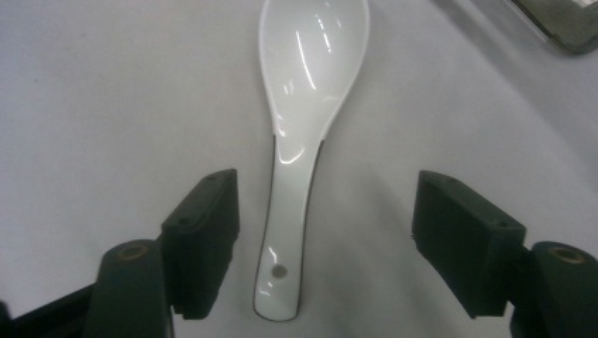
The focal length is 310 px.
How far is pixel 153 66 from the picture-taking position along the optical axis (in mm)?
136

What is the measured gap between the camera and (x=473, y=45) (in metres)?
0.13

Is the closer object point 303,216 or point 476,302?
point 476,302

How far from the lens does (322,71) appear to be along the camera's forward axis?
0.12 metres

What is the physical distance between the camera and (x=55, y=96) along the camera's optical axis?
0.14 metres

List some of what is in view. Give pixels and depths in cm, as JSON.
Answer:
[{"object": "glossy white ceramic soup spoon", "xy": [306, 120], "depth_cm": 11.7}, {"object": "white table", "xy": [106, 99], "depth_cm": 13.5}]

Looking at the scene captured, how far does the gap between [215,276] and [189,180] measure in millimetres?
64

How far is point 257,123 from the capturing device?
13.0 cm

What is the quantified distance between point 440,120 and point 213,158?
0.314 ft

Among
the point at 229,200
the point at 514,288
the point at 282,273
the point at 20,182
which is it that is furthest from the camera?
the point at 20,182

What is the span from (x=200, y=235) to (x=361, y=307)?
8.0 cm

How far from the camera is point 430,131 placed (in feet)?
0.41

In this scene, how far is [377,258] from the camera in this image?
0.12 meters

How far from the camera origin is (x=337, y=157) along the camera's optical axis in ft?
0.41

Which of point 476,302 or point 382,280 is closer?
point 476,302

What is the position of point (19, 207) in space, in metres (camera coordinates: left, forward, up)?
(0.120, 0.130, -0.017)

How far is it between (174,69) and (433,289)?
0.464 feet

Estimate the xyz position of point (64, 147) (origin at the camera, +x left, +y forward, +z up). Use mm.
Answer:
(102, 133, 10)
